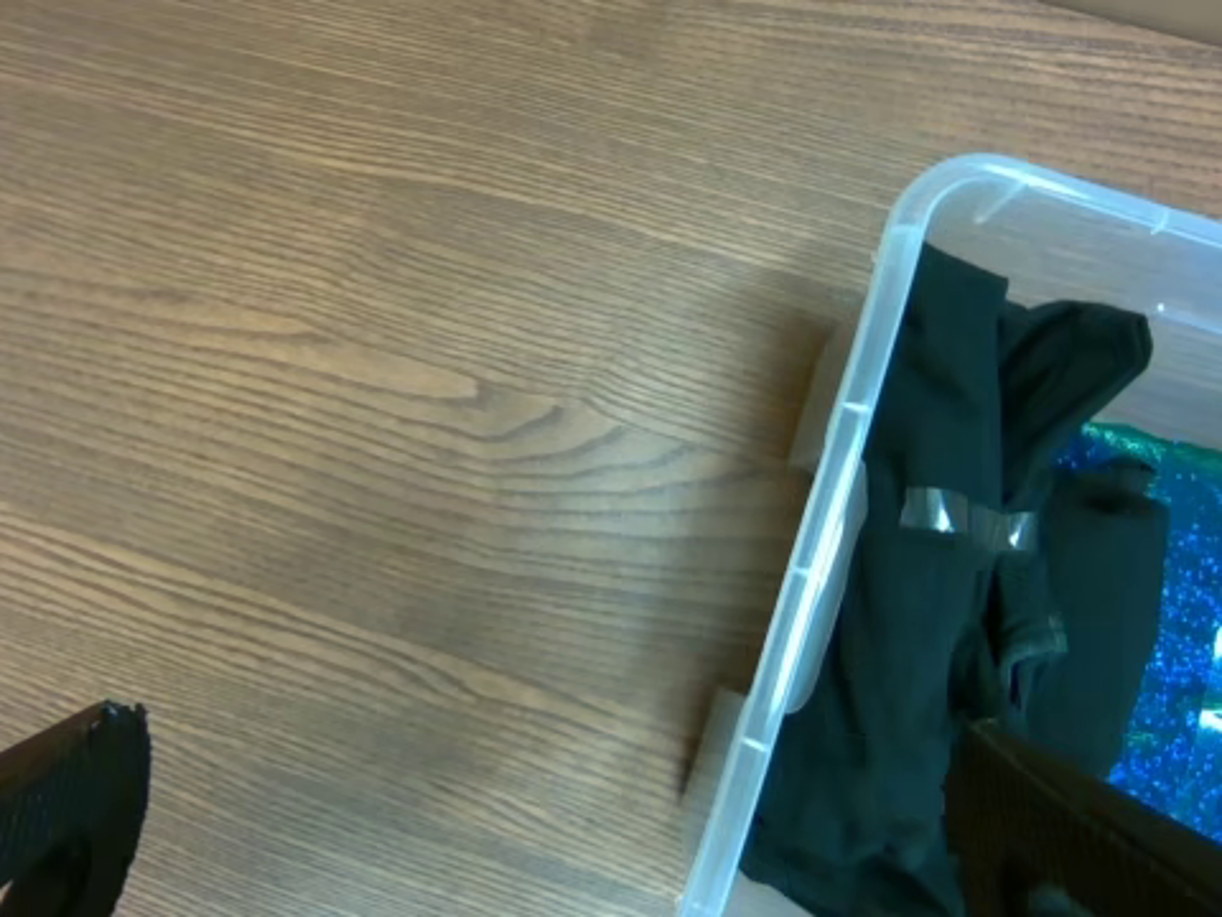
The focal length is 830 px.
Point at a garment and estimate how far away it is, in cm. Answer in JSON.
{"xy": [1001, 378], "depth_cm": 28.8}
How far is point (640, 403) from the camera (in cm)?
38.3
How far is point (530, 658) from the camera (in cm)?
37.2
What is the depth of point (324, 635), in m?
0.375
